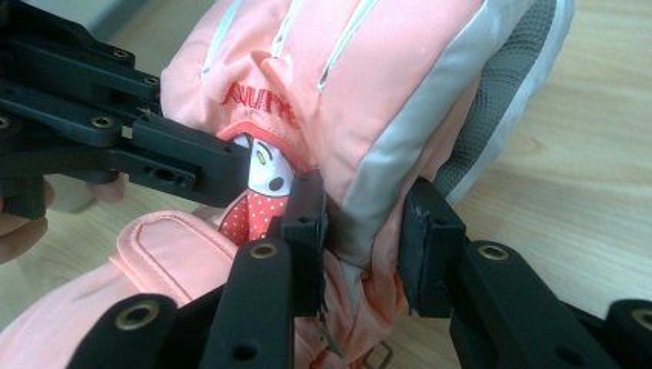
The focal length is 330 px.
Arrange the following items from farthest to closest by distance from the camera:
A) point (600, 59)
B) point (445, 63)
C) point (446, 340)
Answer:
point (600, 59), point (446, 340), point (445, 63)

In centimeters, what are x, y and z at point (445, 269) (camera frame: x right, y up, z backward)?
(2.8, -2.0, -7.7)

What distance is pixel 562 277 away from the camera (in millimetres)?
146

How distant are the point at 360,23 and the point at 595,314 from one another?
5.87 inches

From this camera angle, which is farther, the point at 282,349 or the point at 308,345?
the point at 308,345

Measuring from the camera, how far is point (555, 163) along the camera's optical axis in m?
0.170

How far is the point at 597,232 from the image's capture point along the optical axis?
0.150 meters

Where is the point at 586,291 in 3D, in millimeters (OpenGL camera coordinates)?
(111, -45, -140)

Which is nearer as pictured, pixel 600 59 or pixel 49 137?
pixel 49 137

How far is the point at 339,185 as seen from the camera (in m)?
0.089

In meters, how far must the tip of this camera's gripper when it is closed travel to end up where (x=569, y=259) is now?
0.110

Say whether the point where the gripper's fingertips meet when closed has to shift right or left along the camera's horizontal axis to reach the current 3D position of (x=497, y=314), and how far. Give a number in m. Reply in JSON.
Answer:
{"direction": "right", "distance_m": 0.019}

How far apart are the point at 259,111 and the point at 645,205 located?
0.174 meters

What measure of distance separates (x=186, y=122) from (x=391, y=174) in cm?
6.3

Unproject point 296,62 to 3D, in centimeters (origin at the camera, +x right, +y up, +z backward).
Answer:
(-0.8, 3.3, -9.0)

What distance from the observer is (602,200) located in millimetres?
155

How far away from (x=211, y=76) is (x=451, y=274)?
0.273 feet

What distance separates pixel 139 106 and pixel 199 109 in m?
0.034

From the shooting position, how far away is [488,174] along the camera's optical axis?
17.9cm

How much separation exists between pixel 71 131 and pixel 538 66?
0.465 ft

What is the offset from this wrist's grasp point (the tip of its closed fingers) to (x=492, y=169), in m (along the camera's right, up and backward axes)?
(0.082, 0.017, -0.067)

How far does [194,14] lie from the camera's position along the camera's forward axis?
0.273 metres

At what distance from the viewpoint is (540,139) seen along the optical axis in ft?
0.586

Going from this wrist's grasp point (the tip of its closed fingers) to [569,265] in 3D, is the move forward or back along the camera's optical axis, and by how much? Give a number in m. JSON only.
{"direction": "forward", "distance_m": 0.035}

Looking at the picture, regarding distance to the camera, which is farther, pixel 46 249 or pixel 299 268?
pixel 46 249

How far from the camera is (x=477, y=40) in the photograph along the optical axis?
0.071 meters

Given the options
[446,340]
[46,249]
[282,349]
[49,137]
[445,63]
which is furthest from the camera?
[46,249]
